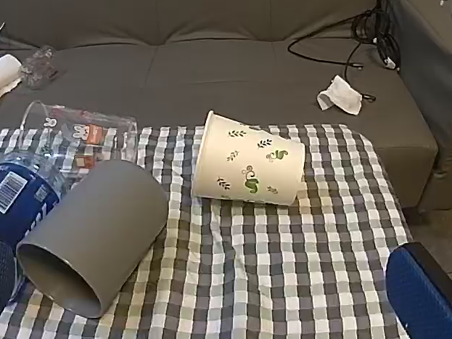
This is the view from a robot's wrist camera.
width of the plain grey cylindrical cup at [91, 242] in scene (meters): 0.068
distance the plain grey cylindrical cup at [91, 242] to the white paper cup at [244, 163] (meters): 0.130
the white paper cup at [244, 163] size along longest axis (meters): 0.083
